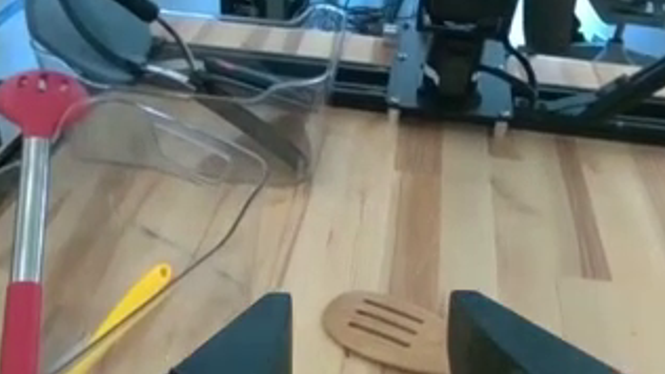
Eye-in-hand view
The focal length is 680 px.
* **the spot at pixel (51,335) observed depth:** 0.44 metres
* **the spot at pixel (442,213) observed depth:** 0.58 metres
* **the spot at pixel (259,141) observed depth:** 0.59 metres
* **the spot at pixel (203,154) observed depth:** 0.62 metres
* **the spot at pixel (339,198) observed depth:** 0.58 metres
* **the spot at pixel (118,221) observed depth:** 0.54 metres
